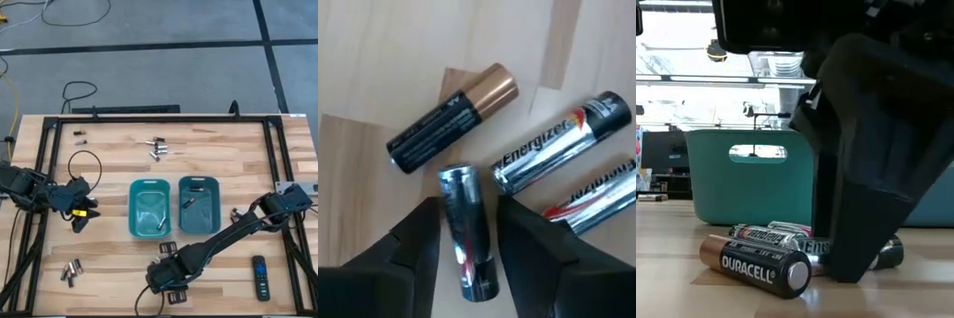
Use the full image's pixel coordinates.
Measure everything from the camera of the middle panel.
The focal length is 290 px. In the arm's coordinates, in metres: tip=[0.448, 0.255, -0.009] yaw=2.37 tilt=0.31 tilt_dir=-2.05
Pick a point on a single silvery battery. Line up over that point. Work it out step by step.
Single silvery battery: at (465, 224)
Where the gripper would land: (465, 210)
Offset right in the image ≈ 0.000 m
Offset up in the image ≈ 0.000 m
Image right, in the arm's axes = (cos(yaw), sin(yaw)) = (cos(2.37), sin(2.37)) = (-0.717, 0.697)
Image up, in the arm's axes = (-sin(yaw), cos(yaw)) = (-0.697, -0.717)
Move = offset right × image right + offset up × image up = 0.000 × (-0.717, 0.697) + 0.000 × (-0.697, -0.717) = (0.000, 0.000) m
New position = tip + move = (0.448, 0.255) + (0.000, 0.000) = (0.448, 0.255) m
Distance to move = √(0.000² + 0.000²) = 0.000 m
Lined up to begin with (within 0.02 m)? 0.000 < 0.02, so yes
